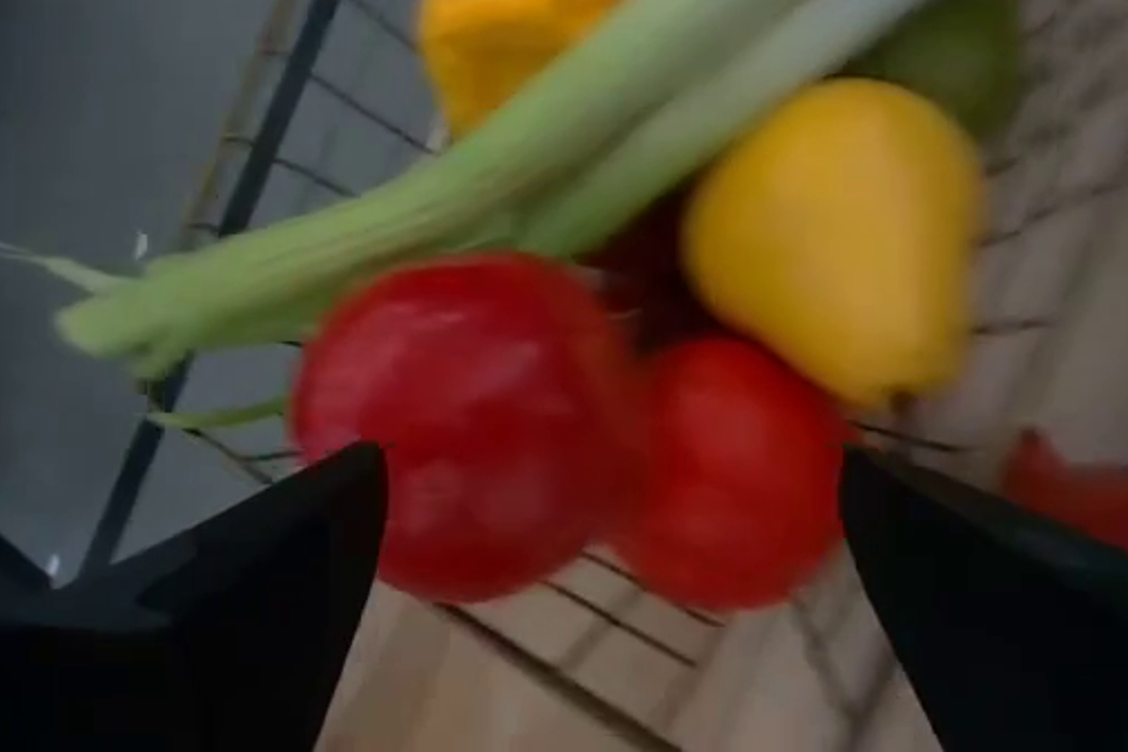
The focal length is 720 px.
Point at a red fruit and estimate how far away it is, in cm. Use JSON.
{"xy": [471, 369], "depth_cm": 13.9}
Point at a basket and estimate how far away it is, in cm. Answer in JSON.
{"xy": [1109, 61], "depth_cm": 24.3}
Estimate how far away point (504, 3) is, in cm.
19.3
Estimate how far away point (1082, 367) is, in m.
0.232
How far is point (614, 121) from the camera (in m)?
0.170
